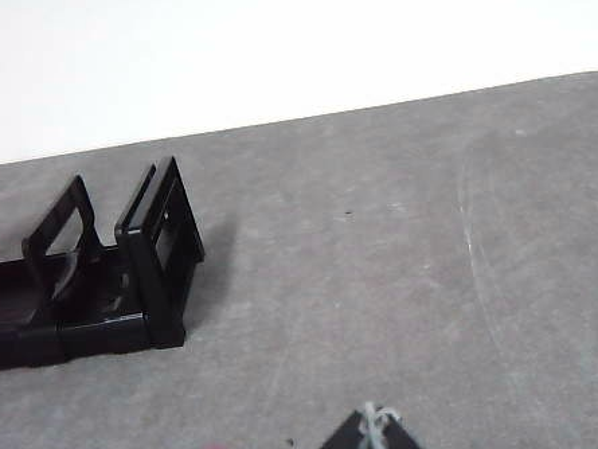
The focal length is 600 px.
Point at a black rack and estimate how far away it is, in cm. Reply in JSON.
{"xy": [45, 308], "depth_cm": 35.7}
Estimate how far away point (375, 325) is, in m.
0.360
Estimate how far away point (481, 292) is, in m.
0.376
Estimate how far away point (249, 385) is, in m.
0.328
